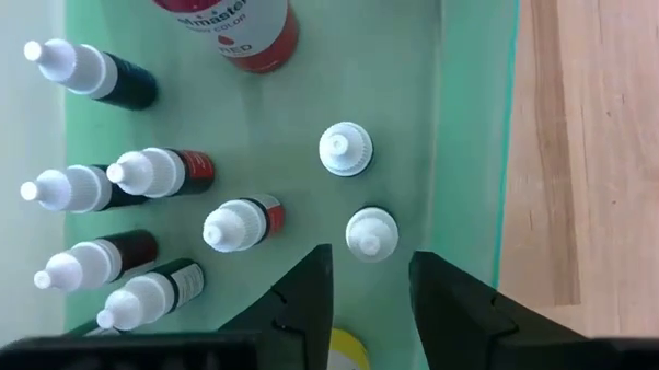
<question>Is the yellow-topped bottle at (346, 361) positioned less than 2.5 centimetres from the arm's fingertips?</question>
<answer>no</answer>
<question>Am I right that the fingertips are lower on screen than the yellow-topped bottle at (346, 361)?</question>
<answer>no</answer>
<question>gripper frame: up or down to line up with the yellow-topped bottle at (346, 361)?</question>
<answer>down</answer>
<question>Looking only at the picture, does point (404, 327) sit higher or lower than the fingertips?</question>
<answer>lower</answer>
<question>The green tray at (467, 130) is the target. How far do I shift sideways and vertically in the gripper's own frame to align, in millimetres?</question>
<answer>right by 41 millimetres, up by 33 millimetres</answer>
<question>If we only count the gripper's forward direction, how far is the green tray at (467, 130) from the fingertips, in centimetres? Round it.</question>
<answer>5 centimetres</answer>
